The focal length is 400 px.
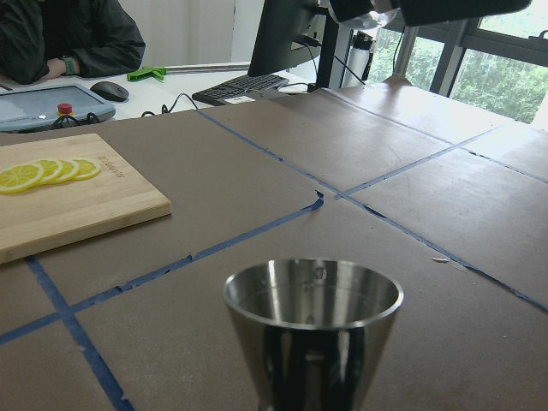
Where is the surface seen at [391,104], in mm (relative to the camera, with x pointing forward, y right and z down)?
(1076, 316, -280)

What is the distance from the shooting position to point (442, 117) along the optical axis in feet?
3.38

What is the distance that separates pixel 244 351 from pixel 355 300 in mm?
44

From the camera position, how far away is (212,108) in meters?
0.85

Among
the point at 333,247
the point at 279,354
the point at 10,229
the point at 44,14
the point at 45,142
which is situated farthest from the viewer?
the point at 44,14

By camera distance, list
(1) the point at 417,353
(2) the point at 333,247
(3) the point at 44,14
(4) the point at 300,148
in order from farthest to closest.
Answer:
(3) the point at 44,14, (4) the point at 300,148, (2) the point at 333,247, (1) the point at 417,353

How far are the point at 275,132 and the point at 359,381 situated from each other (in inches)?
27.84

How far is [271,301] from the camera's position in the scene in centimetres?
13.1

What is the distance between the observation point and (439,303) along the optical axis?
42.2 cm

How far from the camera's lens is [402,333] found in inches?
14.90

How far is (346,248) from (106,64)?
1.12 m

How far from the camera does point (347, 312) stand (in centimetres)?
13.3

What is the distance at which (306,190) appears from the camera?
59.7 centimetres

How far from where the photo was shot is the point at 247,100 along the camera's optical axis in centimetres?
104.5

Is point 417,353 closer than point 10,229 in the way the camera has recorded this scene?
Yes

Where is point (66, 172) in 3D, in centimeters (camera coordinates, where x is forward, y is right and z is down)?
(49.4, -25.8, -4.4)

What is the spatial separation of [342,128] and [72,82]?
829 mm

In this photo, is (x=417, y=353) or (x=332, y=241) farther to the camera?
(x=332, y=241)

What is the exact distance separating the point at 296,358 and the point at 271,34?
971 mm

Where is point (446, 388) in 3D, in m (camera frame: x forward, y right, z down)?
(0.333, 0.144, 0.151)

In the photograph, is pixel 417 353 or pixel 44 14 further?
pixel 44 14

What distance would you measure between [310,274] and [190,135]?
2.029 feet

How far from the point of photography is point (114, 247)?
1.404ft
